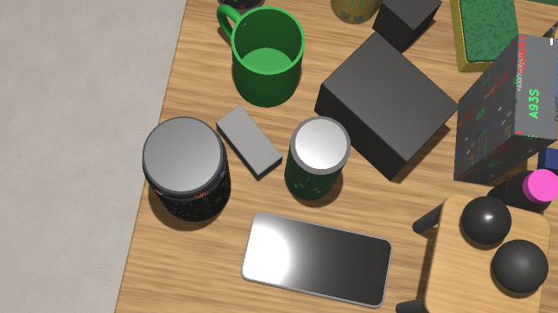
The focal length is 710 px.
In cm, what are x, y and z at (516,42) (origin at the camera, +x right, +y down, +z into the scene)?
(20.1, -9.7, 59.5)

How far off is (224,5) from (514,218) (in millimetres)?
339

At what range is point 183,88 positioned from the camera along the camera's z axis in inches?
29.98

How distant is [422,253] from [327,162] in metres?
0.18

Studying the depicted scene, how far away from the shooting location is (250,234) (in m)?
0.72

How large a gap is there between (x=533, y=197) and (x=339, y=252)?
0.639 feet

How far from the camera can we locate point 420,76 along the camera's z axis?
681 millimetres

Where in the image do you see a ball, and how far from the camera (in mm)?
[520,266], 549 mm

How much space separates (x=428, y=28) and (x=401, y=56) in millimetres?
123

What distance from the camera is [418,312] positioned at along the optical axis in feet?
2.05

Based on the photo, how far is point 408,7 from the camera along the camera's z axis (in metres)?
0.72

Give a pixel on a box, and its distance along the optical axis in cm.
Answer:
(384, 104), 67.2 cm

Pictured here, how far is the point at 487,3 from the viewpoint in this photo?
0.76m

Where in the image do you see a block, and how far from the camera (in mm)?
(555, 161), 734 mm

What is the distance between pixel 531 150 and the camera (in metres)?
0.61

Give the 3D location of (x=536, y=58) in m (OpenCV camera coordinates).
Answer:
(0.215, -0.082, 0.587)

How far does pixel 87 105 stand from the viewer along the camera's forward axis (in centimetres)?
157.7

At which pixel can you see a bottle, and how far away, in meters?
(528, 190), 0.642 meters
